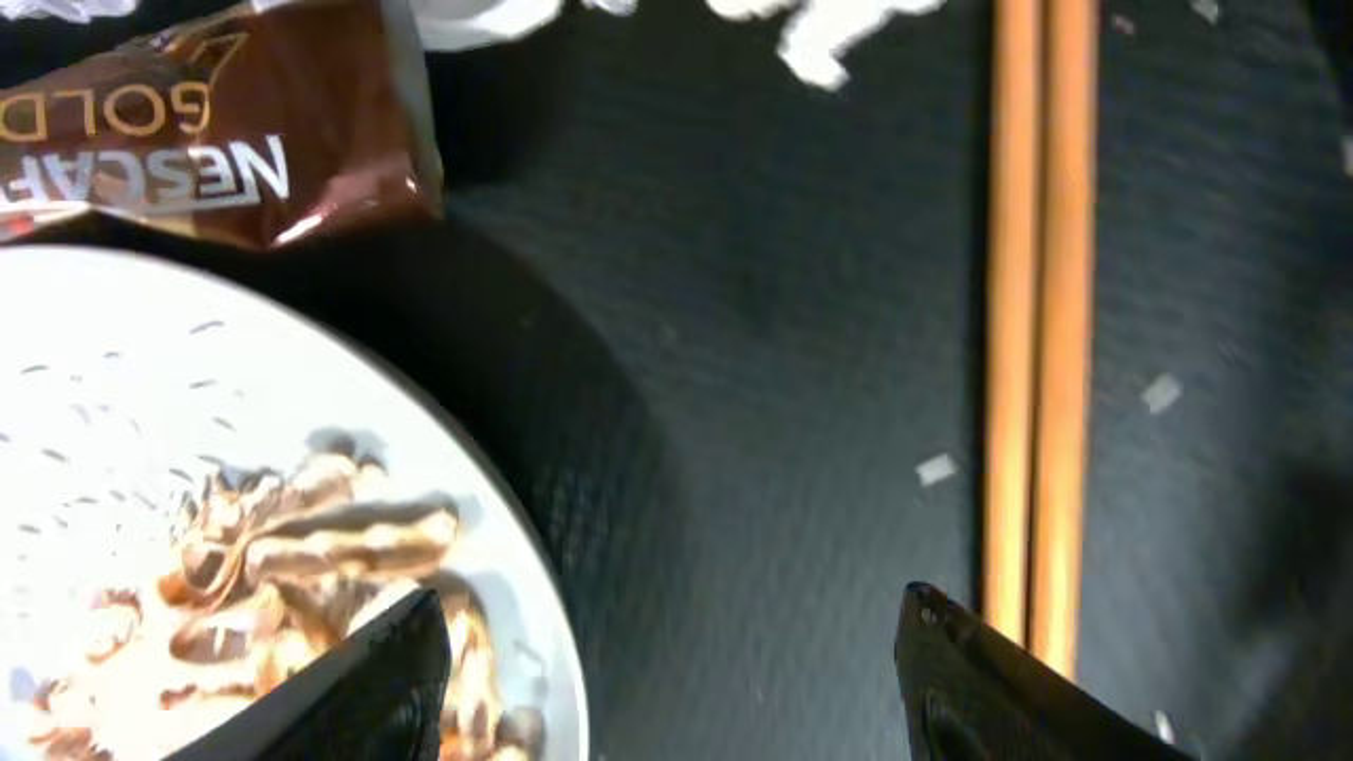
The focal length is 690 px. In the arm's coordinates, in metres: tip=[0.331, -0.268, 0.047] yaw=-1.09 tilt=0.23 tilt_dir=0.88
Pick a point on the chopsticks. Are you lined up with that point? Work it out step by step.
Chopsticks: at (1041, 318)
Spot straight below the gripper: (695, 485)
Offset right in the picture ≈ 0.064 m
Offset up in the picture ≈ 0.038 m
Picture right, in the arm's axes = (cos(yaw), sin(yaw)) = (cos(-1.09), sin(-1.09)) = (0.462, -0.887)
Picture up, in the arm's axes = (-sin(yaw), cos(yaw)) = (0.887, 0.462)
Move = offset right × picture right + offset up × picture up = 0.064 × (0.462, -0.887) + 0.038 × (0.887, 0.462) = (0.063, -0.039) m
Goal = tip + move = (0.331, -0.268) + (0.063, -0.039) = (0.394, -0.307) m
Length of the move = √(0.063² + (-0.039)²) = 0.074 m
Lined up (within 0.02 m)? 0.074 ≥ 0.02, so no
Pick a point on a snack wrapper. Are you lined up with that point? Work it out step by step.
Snack wrapper: at (191, 157)
Spot straight below the gripper: (695, 485)
Offset right in the picture ≈ -0.083 m
Offset up in the picture ≈ 0.064 m
Picture right, in the arm's axes = (cos(yaw), sin(yaw)) = (cos(-1.09), sin(-1.09)) = (0.462, -0.887)
Picture up, in the arm's axes = (-sin(yaw), cos(yaw)) = (0.887, 0.462)
Move = offset right × picture right + offset up × picture up = -0.083 × (0.462, -0.887) + 0.064 × (0.887, 0.462) = (0.018, 0.103) m
Goal = tip + move = (0.331, -0.268) + (0.018, 0.103) = (0.349, -0.165) m
Length of the move = √(0.018² + 0.103²) = 0.105 m
Lined up (within 0.02 m)? 0.105 ≥ 0.02, so no
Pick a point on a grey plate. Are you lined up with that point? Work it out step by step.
Grey plate: at (127, 423)
Spot straight below the gripper: (695, 485)
Offset right in the picture ≈ -0.129 m
Offset up in the picture ≈ 0.008 m
Picture right, in the arm's axes = (cos(yaw), sin(yaw)) = (cos(-1.09), sin(-1.09)) = (0.462, -0.887)
Picture up, in the arm's axes = (-sin(yaw), cos(yaw)) = (0.887, 0.462)
Move = offset right × picture right + offset up × picture up = -0.129 × (0.462, -0.887) + 0.008 × (0.887, 0.462) = (-0.053, 0.118) m
Goal = tip + move = (0.331, -0.268) + (-0.053, 0.118) = (0.278, -0.150) m
Length of the move = √((-0.053)² + 0.118²) = 0.129 m
Lined up (within 0.02 m)? 0.129 ≥ 0.02, so no
